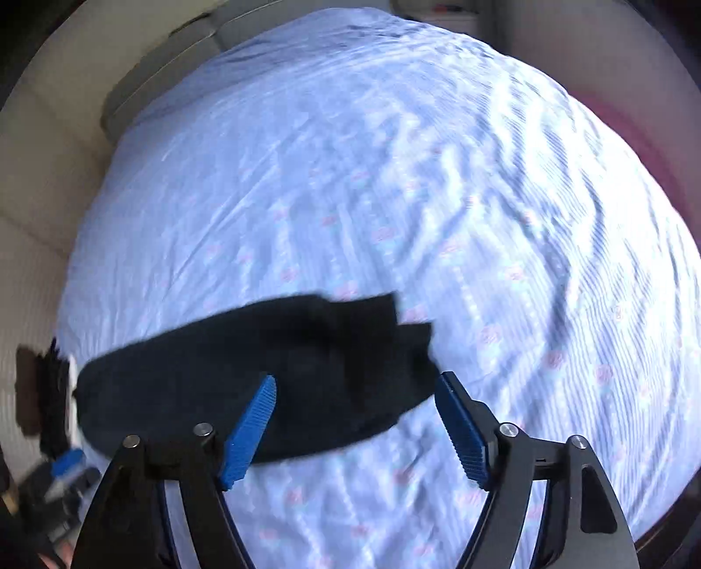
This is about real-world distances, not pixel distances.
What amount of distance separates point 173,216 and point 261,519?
0.514 meters

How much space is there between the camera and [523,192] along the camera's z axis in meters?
0.254

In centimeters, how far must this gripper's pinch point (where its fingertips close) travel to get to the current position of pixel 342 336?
8.5

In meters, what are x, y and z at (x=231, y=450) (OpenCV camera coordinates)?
(-0.036, 0.045, 0.064)

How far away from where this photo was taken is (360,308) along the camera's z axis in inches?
8.64

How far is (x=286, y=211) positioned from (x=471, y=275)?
0.238 meters

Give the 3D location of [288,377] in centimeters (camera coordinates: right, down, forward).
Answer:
(-5.6, 6.7, 21.6)

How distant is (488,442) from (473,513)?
0.626 ft

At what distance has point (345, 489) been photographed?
0.204 m

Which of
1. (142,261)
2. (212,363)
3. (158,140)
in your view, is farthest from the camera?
(158,140)

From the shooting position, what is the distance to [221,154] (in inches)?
17.66

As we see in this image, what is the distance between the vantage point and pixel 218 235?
0.353 meters

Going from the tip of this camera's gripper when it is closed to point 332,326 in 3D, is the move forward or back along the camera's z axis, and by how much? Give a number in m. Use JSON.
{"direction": "forward", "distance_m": 0.087}

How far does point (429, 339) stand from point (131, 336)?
468mm

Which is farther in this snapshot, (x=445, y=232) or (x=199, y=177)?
(x=199, y=177)

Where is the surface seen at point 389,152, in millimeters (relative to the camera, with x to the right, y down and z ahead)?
(48, -197, 324)

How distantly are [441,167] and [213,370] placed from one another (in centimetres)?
34.9

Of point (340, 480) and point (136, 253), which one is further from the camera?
point (136, 253)

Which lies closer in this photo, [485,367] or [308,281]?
[485,367]

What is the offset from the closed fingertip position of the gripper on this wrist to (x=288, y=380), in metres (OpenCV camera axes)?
(-0.057, 0.033, 0.086)

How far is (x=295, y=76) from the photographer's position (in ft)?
1.748

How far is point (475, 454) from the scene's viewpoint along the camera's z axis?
0.066m

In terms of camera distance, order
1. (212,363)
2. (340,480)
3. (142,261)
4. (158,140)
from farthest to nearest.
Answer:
(158,140)
(142,261)
(212,363)
(340,480)

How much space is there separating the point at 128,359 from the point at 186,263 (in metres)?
0.173

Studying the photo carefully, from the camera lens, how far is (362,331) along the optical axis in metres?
0.212

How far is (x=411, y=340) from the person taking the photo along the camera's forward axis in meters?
0.219

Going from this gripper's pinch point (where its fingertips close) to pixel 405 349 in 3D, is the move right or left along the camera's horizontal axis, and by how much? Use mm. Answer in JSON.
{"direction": "right", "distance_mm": 40}
